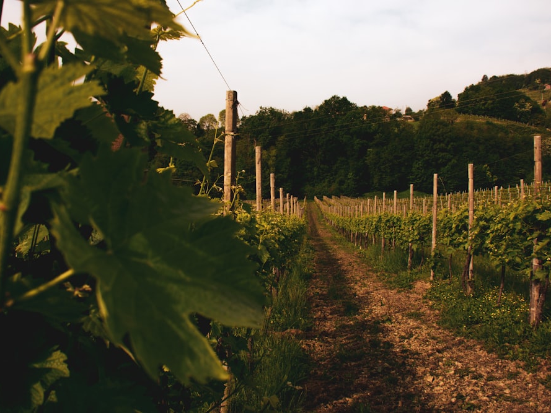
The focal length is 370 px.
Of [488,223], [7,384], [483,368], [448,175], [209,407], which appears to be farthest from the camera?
[448,175]

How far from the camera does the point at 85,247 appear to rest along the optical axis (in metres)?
0.32

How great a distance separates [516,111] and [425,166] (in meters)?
27.2

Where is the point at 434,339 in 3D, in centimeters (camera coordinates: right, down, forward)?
(283, 236, 661)

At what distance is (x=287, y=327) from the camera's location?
21.2 ft

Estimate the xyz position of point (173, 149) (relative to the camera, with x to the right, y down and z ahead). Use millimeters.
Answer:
(-233, -129, 824)

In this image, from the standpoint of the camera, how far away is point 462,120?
7163 centimetres

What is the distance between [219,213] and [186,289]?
3.21 m

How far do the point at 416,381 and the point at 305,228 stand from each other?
2111cm

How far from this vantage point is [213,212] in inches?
16.8

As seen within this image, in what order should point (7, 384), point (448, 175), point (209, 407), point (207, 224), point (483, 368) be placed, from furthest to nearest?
1. point (448, 175)
2. point (483, 368)
3. point (209, 407)
4. point (7, 384)
5. point (207, 224)

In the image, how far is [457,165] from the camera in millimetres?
61292

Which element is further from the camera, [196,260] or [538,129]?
[538,129]

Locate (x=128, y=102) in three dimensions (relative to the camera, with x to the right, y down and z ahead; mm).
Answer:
(-272, -192, 667)

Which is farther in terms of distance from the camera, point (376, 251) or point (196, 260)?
point (376, 251)

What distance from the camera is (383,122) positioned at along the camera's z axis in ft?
242

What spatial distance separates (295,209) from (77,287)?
2510cm

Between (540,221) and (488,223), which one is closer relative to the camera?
(540,221)

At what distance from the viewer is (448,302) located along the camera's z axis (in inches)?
312

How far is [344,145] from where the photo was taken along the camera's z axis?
2954 inches

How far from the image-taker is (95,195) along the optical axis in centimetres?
35

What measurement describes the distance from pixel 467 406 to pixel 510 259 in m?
3.37

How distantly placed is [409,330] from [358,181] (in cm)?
6584
